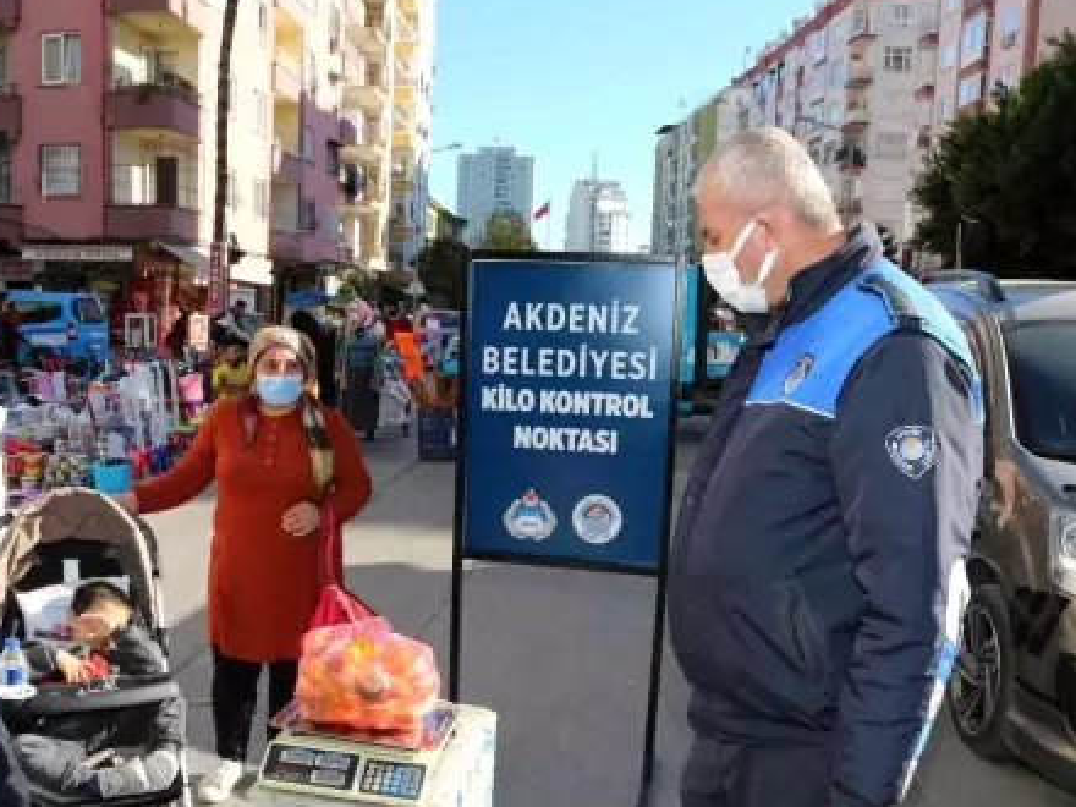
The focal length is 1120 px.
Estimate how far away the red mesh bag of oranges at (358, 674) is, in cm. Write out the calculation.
Edge pixels: (297, 676), (440, 676)
Physical size ≈ 35.8 cm
Apparent size = 440 − 297 = 143 px
Depth = focal length × physical size ÷ apparent size = 1120 × 35.8 ÷ 143 = 280.4 cm
